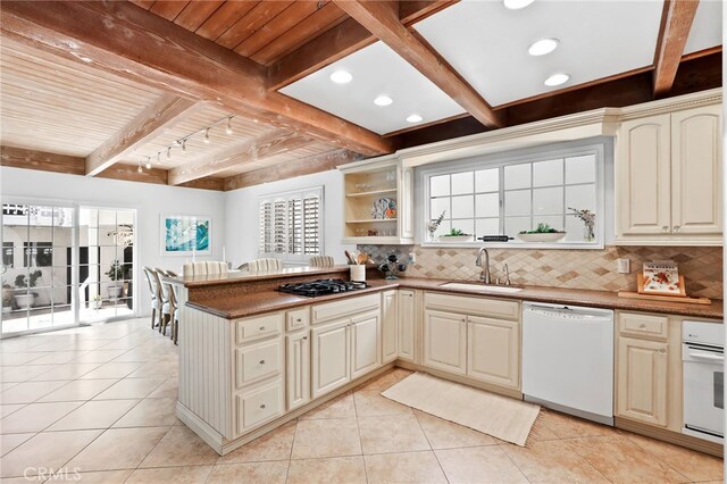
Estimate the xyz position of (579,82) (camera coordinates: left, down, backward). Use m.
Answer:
(-1.72, -1.27, -2.59)

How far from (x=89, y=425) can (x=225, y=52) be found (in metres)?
2.94

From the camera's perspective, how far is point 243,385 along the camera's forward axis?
2195mm

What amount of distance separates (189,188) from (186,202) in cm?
31

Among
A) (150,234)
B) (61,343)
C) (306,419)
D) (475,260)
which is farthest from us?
(150,234)

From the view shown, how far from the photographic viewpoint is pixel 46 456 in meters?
2.13

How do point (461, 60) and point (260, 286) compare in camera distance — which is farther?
point (260, 286)

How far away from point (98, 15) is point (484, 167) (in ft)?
11.0

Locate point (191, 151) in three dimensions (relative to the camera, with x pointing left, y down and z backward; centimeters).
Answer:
(267, -140, -507)

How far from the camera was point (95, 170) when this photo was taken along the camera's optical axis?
502 cm

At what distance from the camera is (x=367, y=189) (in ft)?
14.9

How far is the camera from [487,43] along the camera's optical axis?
6.66 ft

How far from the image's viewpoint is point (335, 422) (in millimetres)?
2555

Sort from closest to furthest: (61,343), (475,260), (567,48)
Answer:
1. (567,48)
2. (475,260)
3. (61,343)

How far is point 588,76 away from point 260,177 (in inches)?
208

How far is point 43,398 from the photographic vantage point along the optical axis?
290 centimetres

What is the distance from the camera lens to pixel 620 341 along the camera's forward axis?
237cm

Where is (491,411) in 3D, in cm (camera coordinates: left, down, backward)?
(-104, 139, -267)

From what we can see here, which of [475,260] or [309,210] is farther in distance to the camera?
[309,210]

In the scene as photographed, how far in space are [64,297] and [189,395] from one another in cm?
446

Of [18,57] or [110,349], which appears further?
[110,349]

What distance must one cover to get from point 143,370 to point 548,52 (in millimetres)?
4648

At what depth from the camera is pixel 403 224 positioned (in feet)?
12.9
